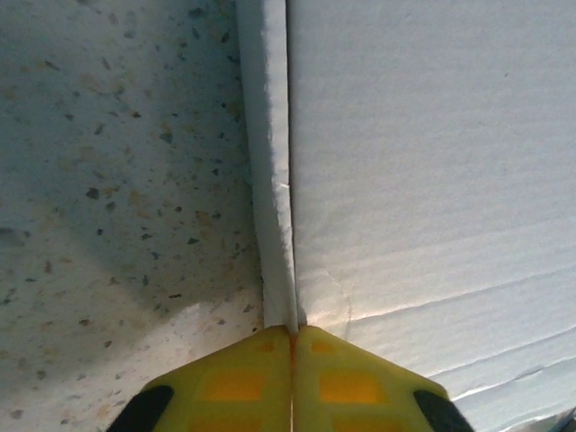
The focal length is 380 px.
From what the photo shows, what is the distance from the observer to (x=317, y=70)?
0.306 feet

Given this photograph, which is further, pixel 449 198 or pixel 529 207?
pixel 529 207

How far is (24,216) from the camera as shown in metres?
0.073

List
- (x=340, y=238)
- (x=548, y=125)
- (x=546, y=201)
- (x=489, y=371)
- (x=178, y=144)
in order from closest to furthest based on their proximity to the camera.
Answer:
1. (x=178, y=144)
2. (x=340, y=238)
3. (x=548, y=125)
4. (x=546, y=201)
5. (x=489, y=371)

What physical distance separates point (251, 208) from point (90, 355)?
5.3 cm

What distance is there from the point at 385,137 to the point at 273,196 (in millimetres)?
39

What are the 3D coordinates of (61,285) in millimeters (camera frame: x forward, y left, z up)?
(80, 49, -15)

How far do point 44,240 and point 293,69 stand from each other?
2.62 inches

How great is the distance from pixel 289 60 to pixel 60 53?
4.8cm

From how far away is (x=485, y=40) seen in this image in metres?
0.113

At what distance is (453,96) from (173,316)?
10.5cm

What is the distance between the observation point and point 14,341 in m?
0.078

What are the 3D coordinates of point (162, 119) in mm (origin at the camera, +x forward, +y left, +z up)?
(83, 28, 22)

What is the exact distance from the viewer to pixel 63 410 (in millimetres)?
88

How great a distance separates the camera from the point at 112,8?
72 mm

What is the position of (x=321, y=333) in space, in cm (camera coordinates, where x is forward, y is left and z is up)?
(8.5, -0.8, -2.7)

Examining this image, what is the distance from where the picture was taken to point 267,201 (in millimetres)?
100

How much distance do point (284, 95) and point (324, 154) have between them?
20 millimetres

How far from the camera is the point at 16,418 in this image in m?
0.082

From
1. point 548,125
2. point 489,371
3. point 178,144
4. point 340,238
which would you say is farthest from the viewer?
point 489,371

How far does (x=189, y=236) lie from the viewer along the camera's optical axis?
0.095m

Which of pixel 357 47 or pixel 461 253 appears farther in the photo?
pixel 461 253

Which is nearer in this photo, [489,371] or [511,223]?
[511,223]
